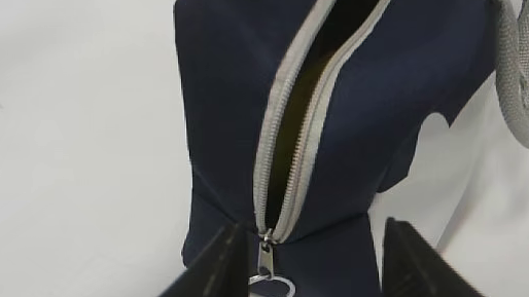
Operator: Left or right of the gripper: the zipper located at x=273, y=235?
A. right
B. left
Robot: B
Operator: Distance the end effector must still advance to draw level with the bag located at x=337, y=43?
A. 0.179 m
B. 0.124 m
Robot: B
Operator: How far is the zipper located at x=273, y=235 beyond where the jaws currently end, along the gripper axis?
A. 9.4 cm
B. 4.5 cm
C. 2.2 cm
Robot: A
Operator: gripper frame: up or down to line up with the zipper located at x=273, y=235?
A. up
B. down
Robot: B
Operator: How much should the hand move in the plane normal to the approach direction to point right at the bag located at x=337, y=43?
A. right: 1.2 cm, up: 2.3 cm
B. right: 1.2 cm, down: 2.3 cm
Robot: A
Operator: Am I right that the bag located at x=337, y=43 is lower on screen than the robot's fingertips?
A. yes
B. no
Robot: B
